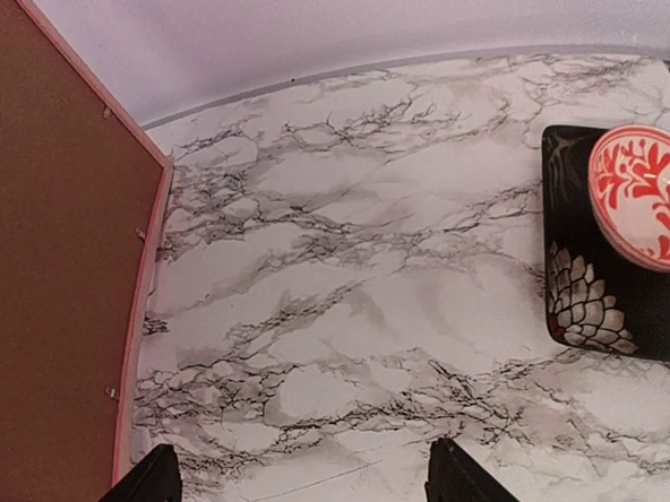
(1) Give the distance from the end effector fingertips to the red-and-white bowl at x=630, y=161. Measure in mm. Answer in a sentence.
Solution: The straight-line distance between the gripper tips and the red-and-white bowl is 310 mm.
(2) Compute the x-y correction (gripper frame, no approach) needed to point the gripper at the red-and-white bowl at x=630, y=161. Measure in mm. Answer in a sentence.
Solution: Move the gripper 252 mm to the right and 67 mm up.
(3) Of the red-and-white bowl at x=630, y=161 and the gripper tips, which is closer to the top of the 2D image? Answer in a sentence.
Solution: The red-and-white bowl at x=630, y=161 is closer to the top edge than the gripper tips.
